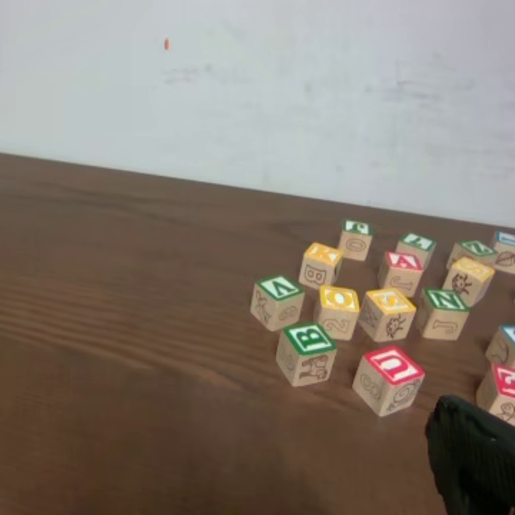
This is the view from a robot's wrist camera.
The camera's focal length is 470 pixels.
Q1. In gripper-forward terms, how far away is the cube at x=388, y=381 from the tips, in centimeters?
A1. About 16.0 cm along the axis.

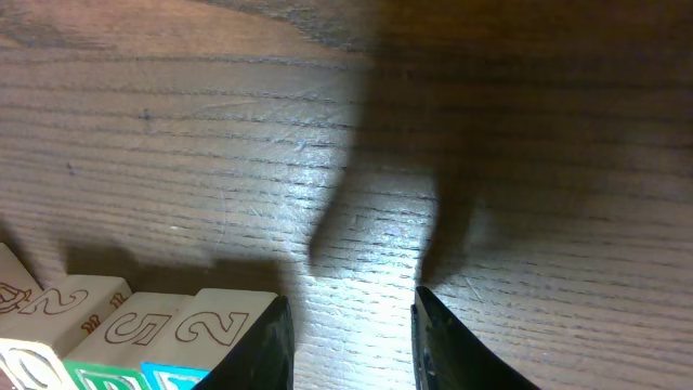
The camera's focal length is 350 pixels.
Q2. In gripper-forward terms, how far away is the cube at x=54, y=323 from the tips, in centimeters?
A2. About 1.0 cm along the axis.

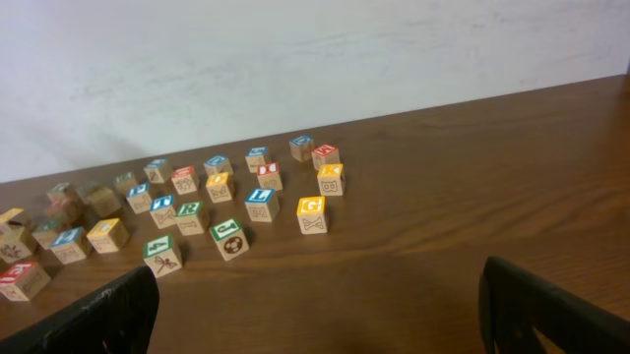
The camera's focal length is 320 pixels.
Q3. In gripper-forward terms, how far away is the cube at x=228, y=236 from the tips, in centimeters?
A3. About 21.1 cm along the axis.

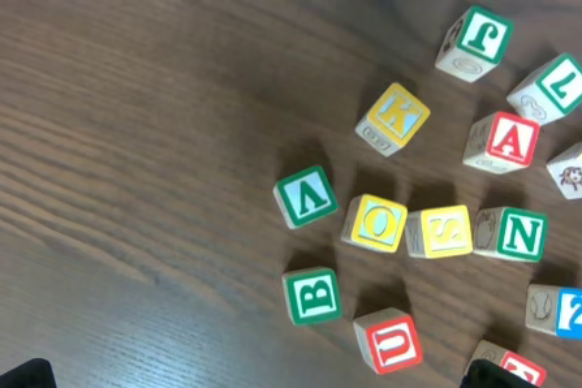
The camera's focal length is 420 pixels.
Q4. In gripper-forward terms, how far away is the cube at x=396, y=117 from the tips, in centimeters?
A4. About 19.6 cm along the axis.

